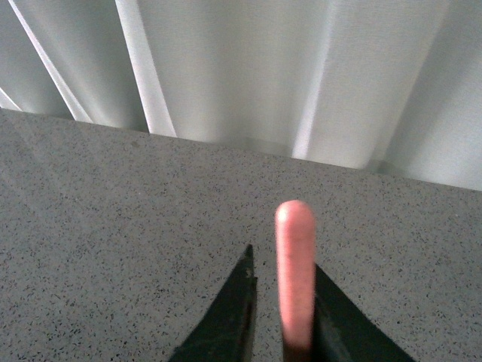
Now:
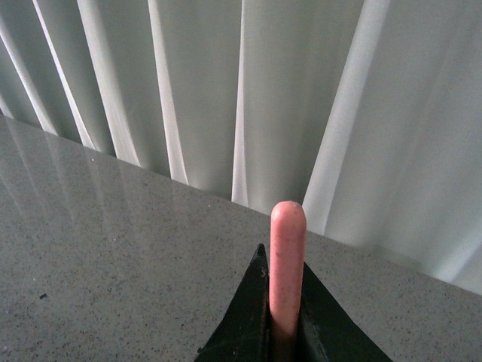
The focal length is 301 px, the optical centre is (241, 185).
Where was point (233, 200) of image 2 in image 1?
[74, 118]
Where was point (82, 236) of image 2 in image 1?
out of view
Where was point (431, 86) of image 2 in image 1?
out of view
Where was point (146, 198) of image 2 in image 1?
out of view
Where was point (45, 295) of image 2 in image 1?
out of view
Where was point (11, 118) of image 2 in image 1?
out of view
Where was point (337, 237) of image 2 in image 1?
[189, 136]
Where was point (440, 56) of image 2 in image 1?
out of view
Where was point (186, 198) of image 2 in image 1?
[14, 127]
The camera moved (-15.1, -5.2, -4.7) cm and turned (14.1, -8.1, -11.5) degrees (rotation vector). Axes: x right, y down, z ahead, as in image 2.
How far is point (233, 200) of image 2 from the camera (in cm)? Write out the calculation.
Same point in image 1: (74, 118)
Lens distortion: small
Without the rotation = (74, 118) rotated by (-14.1, 8.1, 11.5) degrees = (138, 170)
Shift in x = 138 - 233 = -95 px
Pixels from centre = 138 - 241 = -103 px
Depth = (focal length * move right - pixels from centre * move ahead) / shift = (301 * (-15.1) - (-103) * (-4.7)) / (-95) = (-4545.1 - 484.1) / (-95) = -5029.2 / (-95) = 52.9 cm
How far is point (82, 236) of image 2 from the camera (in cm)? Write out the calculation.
Same point in image 1: out of view, so can't triangulate
Estimated depth ≈ 44.4 cm
